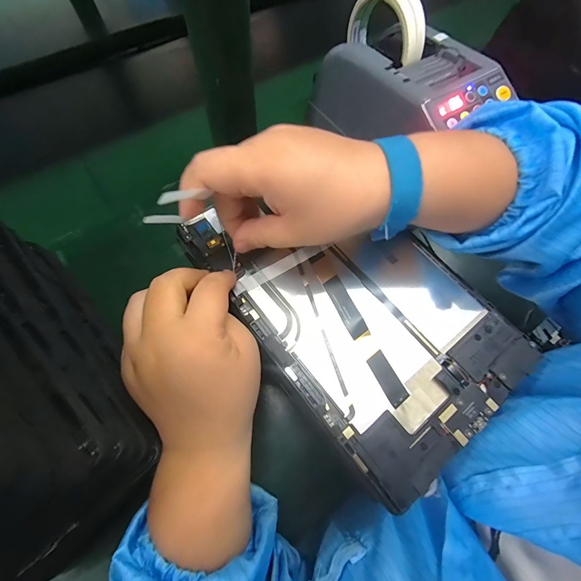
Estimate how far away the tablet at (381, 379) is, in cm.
22.3
